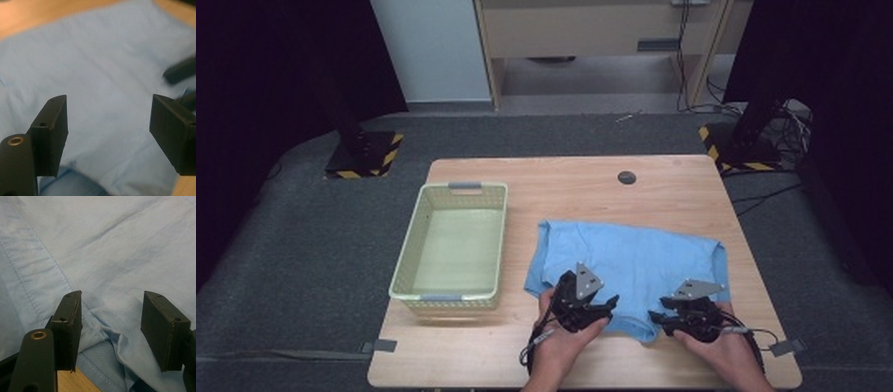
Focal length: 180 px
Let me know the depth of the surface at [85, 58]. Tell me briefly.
About 23.6 centimeters from the camera.
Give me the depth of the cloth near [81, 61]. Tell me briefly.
23.2 centimeters or so.
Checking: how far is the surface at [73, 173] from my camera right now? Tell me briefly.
Close to 15.1 centimeters.
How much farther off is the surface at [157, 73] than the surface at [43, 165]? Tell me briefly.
Approximately 15.6 centimeters.
